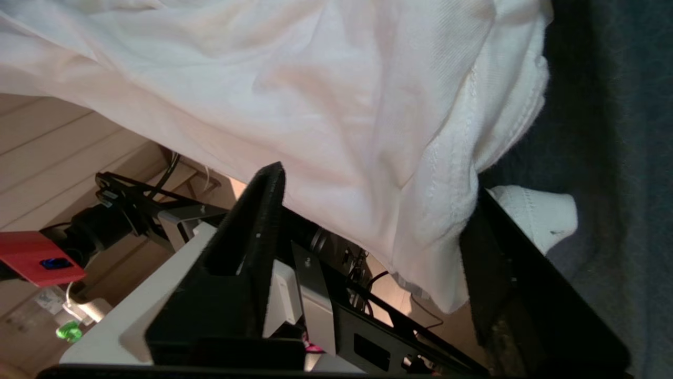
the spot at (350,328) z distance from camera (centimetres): 46
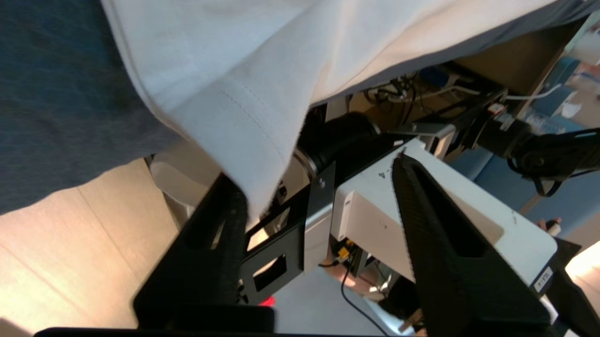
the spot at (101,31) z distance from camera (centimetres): 12
